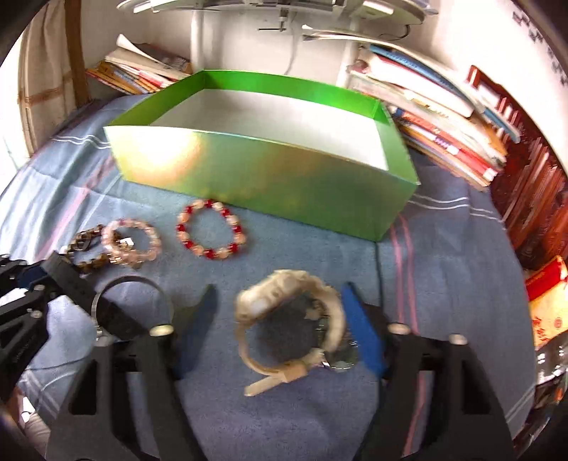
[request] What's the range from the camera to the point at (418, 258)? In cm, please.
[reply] 17.6 cm.
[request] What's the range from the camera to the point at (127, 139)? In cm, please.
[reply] 14.7 cm.
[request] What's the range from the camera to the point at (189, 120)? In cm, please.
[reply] 27.1 cm.
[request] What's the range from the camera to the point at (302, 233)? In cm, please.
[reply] 18.2 cm.
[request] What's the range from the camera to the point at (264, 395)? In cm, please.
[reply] 10.4 cm.
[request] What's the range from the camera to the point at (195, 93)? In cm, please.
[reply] 26.7 cm.
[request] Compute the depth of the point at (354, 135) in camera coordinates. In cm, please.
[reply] 29.7 cm.
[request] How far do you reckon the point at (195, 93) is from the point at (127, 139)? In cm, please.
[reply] 17.6 cm.
